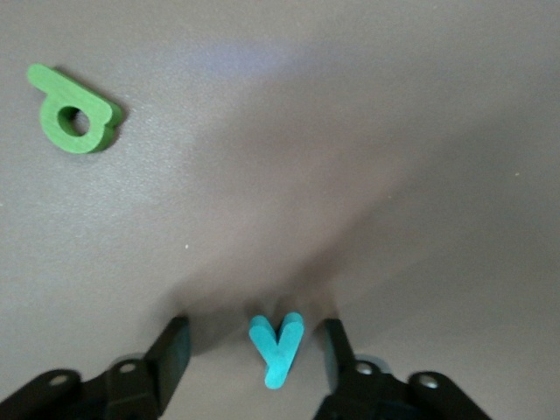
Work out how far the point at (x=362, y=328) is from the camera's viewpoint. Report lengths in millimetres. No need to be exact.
roughly 153 millimeters
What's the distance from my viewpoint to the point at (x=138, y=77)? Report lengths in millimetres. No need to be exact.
roughly 129 millimeters
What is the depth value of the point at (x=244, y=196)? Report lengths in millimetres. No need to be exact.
roughly 139 millimeters
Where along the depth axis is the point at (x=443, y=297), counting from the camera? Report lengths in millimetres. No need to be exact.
roughly 149 millimeters
